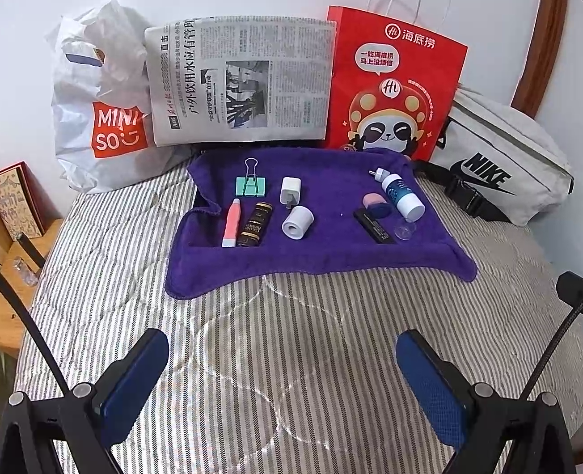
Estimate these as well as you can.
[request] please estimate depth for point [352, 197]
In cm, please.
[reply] About 40.8 cm.
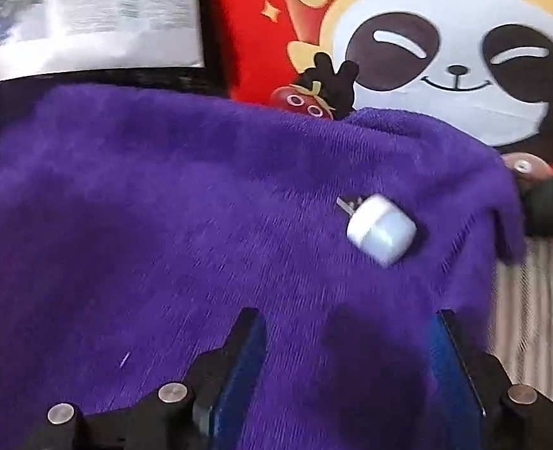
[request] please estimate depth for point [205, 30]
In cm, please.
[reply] About 16.9 cm.
